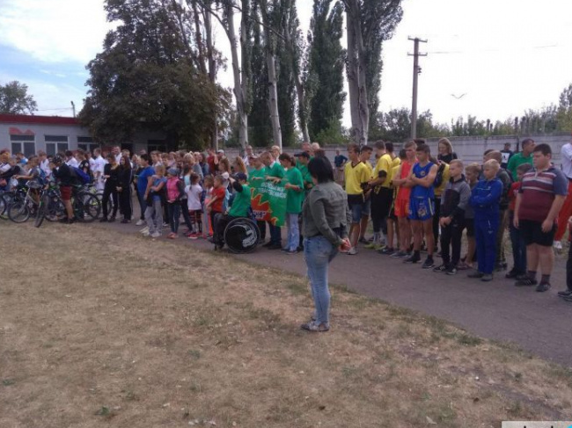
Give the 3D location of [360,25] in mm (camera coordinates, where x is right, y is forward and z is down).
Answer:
(2854, 19430, -7223)

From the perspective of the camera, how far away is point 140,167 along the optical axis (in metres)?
13.9

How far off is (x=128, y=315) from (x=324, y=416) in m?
3.13

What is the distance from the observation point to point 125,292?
6978 mm

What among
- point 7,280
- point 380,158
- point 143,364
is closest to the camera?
point 143,364

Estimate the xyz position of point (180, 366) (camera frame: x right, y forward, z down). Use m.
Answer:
(-0.96, 4.62, 1.39)

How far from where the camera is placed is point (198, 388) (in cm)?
420

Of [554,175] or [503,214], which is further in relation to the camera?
[503,214]

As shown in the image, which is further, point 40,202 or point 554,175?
point 40,202

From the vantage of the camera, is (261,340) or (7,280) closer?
(261,340)

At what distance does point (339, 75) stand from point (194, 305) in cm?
3370

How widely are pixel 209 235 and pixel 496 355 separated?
7.71 m

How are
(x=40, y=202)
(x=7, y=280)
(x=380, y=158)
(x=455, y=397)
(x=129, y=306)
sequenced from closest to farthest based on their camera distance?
(x=455, y=397), (x=129, y=306), (x=7, y=280), (x=380, y=158), (x=40, y=202)

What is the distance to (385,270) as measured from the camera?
8114mm

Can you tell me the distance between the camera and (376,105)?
37.8 metres

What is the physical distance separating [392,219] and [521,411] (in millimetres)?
5759

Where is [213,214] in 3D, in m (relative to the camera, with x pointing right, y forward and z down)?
(-1.49, 10.46, 0.00)

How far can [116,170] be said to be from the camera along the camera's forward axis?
528 inches

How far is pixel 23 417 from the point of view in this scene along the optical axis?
12.6ft

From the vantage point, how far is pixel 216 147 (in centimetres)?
3353

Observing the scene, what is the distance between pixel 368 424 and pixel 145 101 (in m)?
28.1

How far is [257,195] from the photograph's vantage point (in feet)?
32.5

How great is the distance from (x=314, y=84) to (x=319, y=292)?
90.7 feet
